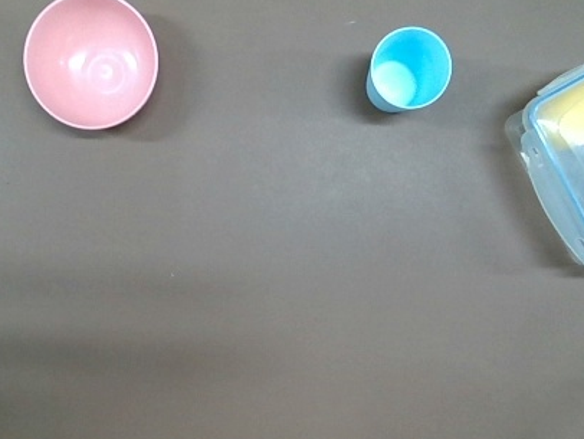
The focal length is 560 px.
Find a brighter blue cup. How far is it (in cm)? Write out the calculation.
Pixel: (410, 62)
Edges: (409, 28), (409, 110)
Size in the image = 110 − 28 = 82 px
Physical size ≈ 8.2 cm
Depth = focal length × physical size ÷ size in the image = 560 × 8.2 ÷ 82 = 56.0 cm
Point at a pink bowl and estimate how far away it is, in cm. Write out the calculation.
Pixel: (91, 59)
Edges: (42, 12), (139, 108)
Size in the image = √((139 − 42)² + (108 − 12)²) = 136 px
Physical size ≈ 13.0 cm
Depth = focal length × physical size ÷ size in the image = 560 × 13.0 ÷ 136 = 53.5 cm
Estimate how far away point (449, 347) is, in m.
0.63
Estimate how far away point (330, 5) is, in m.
0.59
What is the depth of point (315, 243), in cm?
61.5
